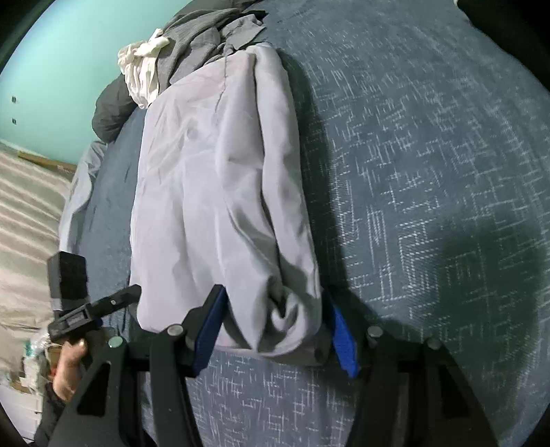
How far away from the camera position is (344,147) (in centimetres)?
13.8

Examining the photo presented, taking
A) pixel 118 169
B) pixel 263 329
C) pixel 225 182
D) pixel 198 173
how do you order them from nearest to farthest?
pixel 263 329
pixel 225 182
pixel 198 173
pixel 118 169

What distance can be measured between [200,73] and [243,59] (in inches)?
2.54

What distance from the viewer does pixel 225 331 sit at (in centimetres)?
10.4

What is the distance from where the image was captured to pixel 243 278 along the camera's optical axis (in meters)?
0.100

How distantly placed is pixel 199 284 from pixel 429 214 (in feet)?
0.481

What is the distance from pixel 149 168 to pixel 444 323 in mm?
296

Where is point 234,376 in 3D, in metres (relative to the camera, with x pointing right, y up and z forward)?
(-0.031, -0.117, 0.131)

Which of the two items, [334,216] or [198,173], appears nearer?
[334,216]

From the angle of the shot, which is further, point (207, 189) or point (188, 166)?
point (188, 166)

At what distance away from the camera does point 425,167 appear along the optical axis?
9.9 cm

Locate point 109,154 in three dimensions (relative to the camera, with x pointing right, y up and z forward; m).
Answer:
(-0.920, 0.403, 0.876)

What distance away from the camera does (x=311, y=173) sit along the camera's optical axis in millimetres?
149

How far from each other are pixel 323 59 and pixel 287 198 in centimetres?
18.2

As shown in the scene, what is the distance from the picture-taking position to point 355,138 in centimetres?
13.5

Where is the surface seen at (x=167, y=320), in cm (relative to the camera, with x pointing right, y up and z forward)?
(-8.5, -7.5, 13.9)

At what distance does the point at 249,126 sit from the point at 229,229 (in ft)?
0.257

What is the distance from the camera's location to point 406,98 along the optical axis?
0.115 m

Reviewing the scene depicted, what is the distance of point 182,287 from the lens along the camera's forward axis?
0.136 metres

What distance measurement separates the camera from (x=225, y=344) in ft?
0.340

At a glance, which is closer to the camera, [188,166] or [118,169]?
[188,166]

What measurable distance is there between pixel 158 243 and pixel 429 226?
0.194 m

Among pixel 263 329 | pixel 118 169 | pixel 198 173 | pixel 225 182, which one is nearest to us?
pixel 263 329
